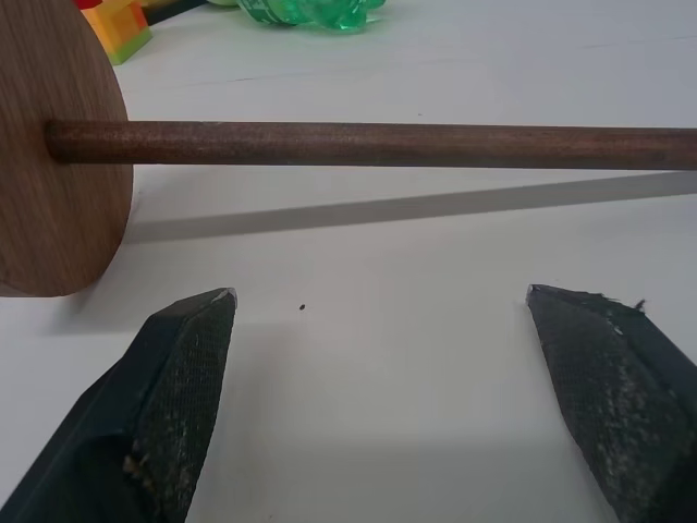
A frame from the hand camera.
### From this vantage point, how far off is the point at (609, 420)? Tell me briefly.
Along the camera's viewing axis, the point at (609, 420) is 0.070 m out.

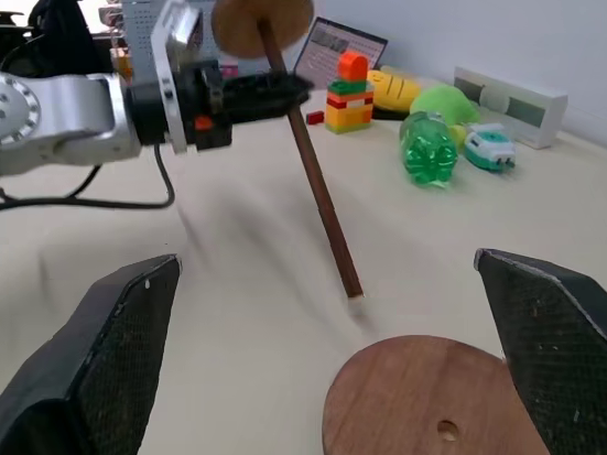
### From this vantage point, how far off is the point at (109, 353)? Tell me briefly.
Along the camera's viewing axis, the point at (109, 353) is 0.064 m out.

